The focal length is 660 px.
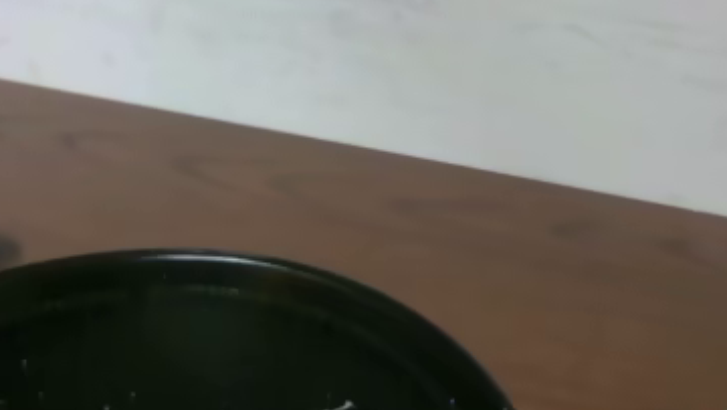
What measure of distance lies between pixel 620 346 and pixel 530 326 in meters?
0.056

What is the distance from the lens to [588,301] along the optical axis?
1.355ft

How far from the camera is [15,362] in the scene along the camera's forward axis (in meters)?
0.340

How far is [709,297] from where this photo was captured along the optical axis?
42.5 cm

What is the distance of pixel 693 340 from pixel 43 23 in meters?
0.625

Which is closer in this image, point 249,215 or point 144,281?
point 144,281

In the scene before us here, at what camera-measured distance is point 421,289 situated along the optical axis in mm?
415

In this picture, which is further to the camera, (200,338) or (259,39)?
(259,39)

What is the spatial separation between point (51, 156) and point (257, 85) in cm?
18.3

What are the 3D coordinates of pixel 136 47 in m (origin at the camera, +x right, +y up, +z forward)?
(-0.207, 0.144, 0.645)

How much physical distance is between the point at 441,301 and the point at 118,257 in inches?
7.68

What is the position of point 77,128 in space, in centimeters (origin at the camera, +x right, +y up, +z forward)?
(-24.2, 6.4, 59.9)

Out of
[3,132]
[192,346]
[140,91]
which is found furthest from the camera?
[140,91]

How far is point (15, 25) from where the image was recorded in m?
0.669

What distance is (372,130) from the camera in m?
0.618

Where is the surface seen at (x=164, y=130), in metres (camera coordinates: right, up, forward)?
(-0.173, 0.065, 0.609)

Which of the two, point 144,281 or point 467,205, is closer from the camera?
point 144,281

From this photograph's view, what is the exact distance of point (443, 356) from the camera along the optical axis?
0.344 m

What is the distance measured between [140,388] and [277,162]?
0.273 metres

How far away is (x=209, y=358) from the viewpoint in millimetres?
347

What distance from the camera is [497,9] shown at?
0.541 meters

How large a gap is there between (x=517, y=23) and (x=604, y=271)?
22.2 cm

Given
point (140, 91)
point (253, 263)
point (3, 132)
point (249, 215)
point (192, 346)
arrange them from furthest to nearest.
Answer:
point (140, 91) → point (3, 132) → point (249, 215) → point (253, 263) → point (192, 346)
